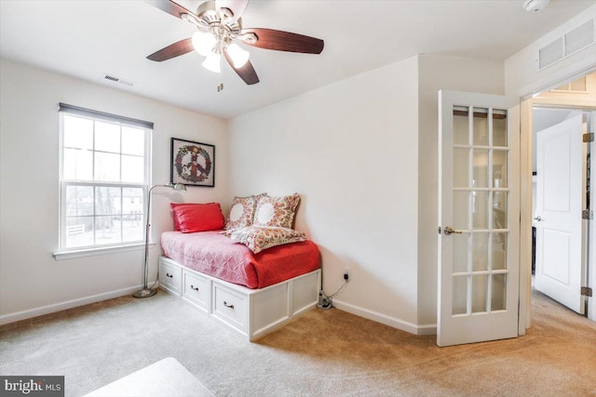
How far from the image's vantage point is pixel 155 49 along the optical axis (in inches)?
81.3

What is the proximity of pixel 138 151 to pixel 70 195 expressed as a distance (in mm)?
864

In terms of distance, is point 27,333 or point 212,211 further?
point 212,211

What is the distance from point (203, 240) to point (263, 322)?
110cm

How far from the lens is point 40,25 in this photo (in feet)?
5.79

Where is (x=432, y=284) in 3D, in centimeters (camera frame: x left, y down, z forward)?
(-118, 75, 211)

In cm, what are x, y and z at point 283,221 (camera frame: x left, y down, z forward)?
(17, 27, 281)

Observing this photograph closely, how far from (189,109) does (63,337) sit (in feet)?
9.39

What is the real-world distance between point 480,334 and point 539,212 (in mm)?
2130

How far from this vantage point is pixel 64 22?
174 centimetres

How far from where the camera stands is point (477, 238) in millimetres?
2025

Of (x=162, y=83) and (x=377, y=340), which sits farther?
(x=162, y=83)

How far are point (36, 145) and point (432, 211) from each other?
3.79 metres

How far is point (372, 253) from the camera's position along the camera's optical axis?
234 centimetres

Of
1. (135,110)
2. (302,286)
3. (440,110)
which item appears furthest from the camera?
(135,110)

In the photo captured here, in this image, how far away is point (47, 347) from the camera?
185 cm

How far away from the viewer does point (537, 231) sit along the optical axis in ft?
10.1

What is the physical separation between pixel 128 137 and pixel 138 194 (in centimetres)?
73

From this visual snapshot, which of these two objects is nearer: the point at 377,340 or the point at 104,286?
the point at 377,340

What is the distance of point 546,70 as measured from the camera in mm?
1818

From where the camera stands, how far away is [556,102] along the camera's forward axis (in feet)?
7.26

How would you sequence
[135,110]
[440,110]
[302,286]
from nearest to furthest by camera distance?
[440,110], [302,286], [135,110]

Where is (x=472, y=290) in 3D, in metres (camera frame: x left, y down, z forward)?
(-1.46, 0.77, 2.01)
